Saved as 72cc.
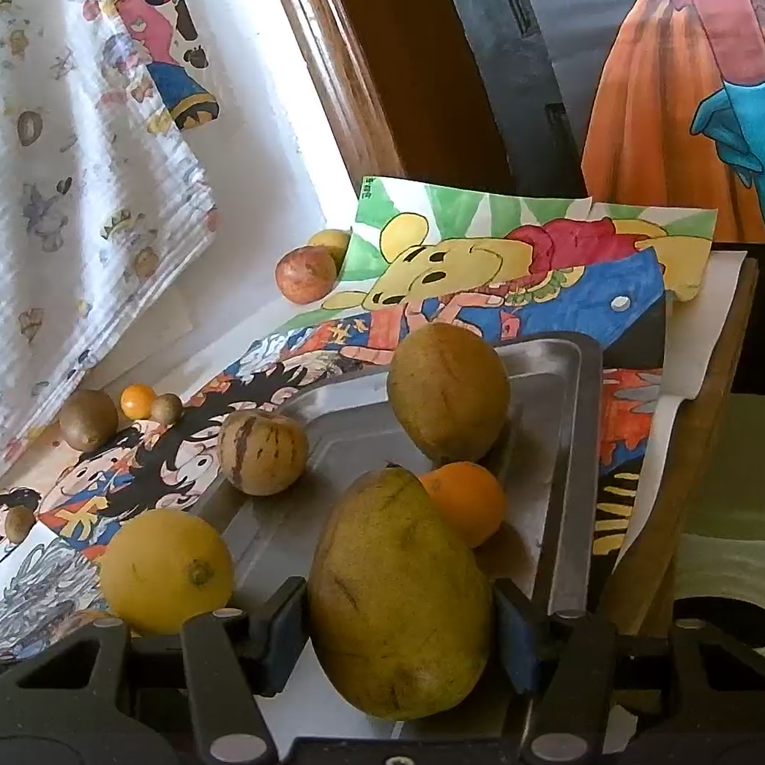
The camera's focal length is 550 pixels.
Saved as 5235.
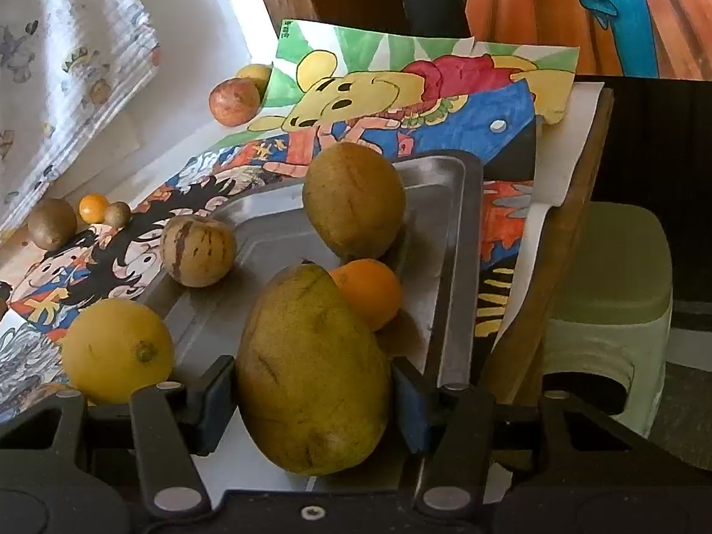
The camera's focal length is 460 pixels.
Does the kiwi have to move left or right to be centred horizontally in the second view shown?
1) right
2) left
1
